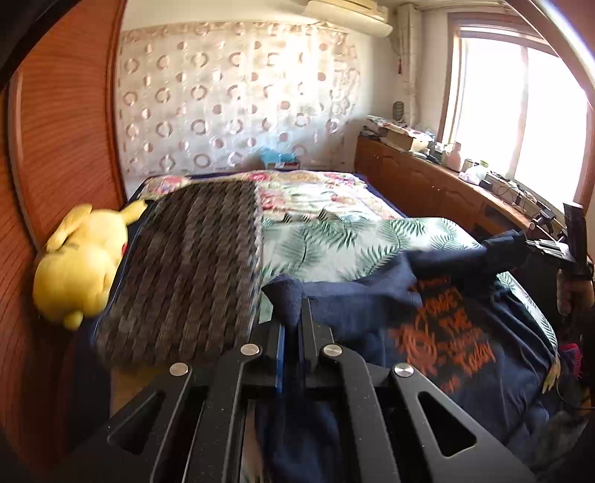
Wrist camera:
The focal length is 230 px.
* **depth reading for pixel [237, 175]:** 1.4 meters.
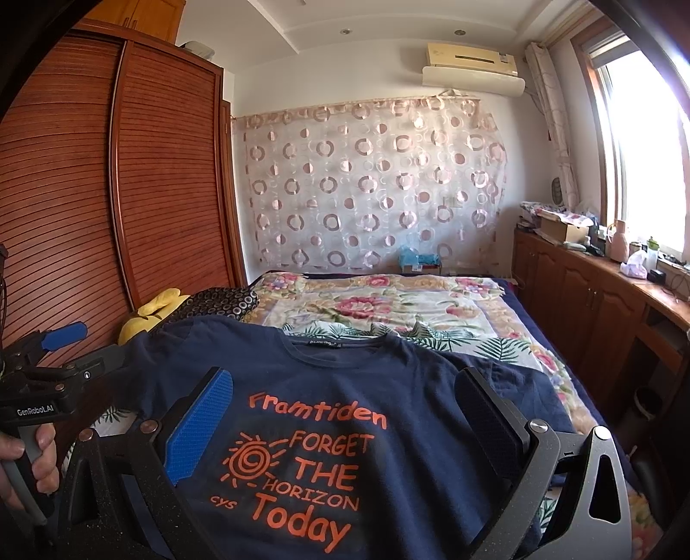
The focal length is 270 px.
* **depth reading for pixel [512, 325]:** 0.9 meters.
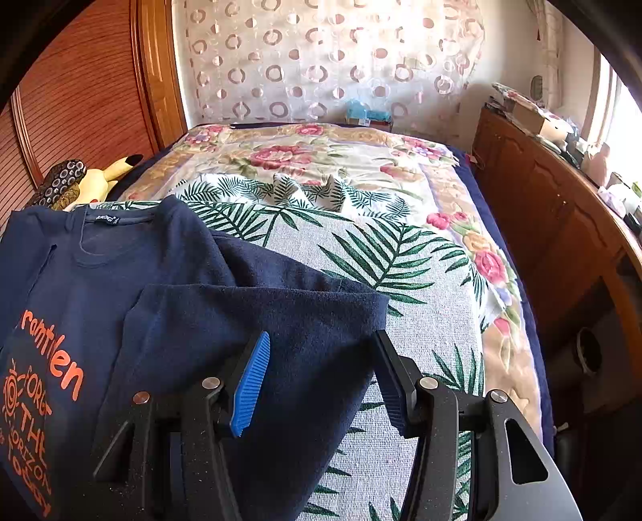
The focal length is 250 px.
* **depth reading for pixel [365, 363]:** 0.1 meters.
